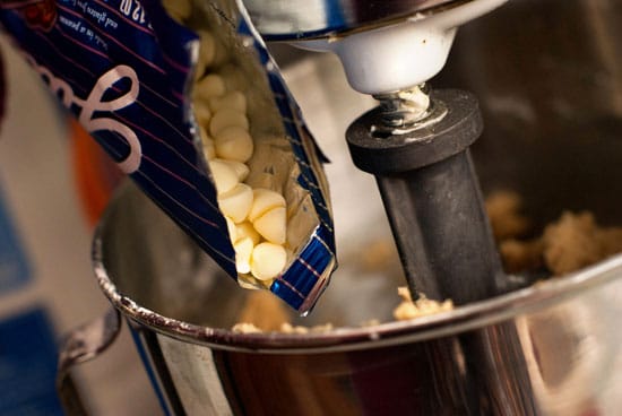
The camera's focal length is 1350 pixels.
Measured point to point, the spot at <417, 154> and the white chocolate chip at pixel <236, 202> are 53 mm apart.
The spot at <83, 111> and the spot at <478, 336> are 134 mm apart.
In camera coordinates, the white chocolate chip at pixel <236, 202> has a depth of 374 mm.
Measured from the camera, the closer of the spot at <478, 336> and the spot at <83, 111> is the spot at <478, 336>.
